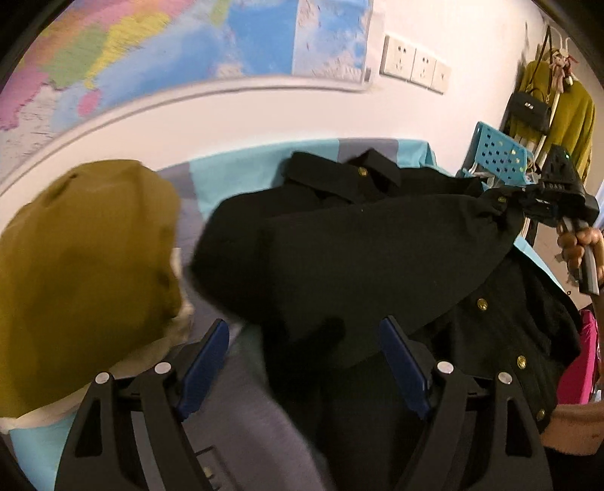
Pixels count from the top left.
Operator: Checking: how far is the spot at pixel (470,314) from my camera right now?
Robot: 0.189 m
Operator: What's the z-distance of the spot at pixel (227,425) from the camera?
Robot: 0.137 m
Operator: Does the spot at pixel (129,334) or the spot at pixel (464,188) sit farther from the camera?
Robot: The spot at pixel (464,188)
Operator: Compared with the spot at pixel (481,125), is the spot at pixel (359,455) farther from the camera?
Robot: No
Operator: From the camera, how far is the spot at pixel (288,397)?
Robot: 0.152 m
